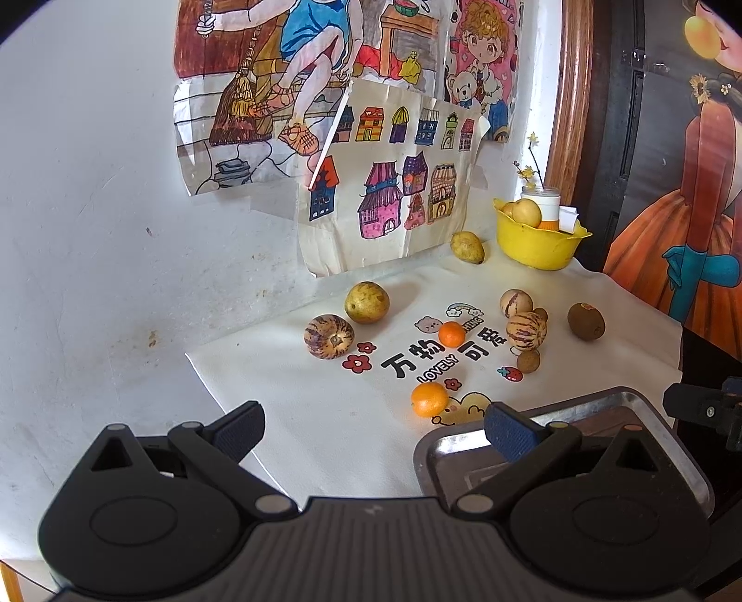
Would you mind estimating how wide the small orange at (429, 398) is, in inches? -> 1.4
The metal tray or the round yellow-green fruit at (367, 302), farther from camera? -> round yellow-green fruit
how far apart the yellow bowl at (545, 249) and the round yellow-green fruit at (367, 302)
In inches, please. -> 15.7
